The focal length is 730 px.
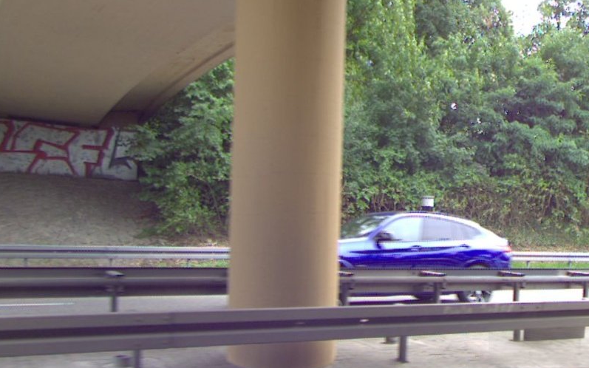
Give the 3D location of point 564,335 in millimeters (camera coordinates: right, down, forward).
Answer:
(3520, 1893, 9041)

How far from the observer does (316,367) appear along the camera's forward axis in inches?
271

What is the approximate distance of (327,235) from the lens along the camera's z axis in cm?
716

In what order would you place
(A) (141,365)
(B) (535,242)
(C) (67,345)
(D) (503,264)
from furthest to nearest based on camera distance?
(B) (535,242), (D) (503,264), (A) (141,365), (C) (67,345)

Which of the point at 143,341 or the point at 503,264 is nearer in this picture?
the point at 143,341

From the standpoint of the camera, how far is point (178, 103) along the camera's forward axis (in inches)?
1012

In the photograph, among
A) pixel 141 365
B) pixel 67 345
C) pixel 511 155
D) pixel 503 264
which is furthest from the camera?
pixel 511 155

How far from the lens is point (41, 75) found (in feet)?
67.1

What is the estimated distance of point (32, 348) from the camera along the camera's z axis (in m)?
5.77

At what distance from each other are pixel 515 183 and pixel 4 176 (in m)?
18.9

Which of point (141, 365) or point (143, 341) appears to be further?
point (141, 365)

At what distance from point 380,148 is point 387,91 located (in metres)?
2.78

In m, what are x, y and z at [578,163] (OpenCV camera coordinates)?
(12.75, -0.92, 31.50)

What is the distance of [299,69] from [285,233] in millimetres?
1477

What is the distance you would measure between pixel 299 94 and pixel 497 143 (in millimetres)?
24383

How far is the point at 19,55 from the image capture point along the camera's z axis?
18.4 meters

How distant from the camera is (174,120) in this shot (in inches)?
1135

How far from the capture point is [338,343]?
7.75 m

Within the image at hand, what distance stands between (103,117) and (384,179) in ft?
34.5

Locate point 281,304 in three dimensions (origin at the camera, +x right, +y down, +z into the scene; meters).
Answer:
(-0.11, 1.04, 6.58)

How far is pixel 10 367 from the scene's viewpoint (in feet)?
21.8

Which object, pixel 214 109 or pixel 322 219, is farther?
pixel 214 109

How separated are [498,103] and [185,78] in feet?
47.6
